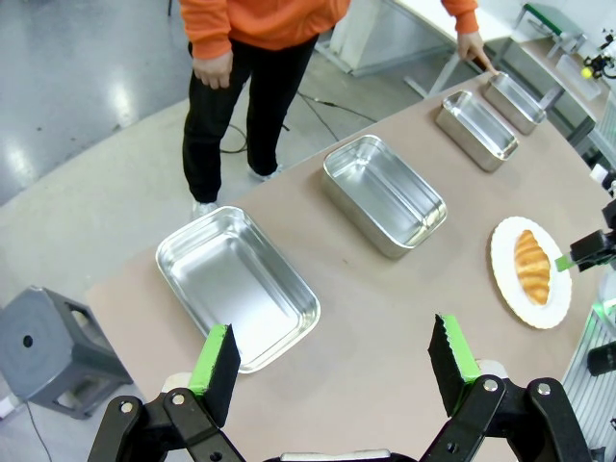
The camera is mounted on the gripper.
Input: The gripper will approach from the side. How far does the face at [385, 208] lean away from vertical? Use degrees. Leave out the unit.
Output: 90
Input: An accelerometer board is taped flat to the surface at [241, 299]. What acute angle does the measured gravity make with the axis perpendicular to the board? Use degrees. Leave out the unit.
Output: 1
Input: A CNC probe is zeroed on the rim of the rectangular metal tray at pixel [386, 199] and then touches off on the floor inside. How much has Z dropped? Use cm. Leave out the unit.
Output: 5
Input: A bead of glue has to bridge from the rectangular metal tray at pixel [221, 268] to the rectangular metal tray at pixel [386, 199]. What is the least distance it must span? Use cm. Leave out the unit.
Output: 13
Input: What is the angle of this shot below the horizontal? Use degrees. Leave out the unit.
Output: 60
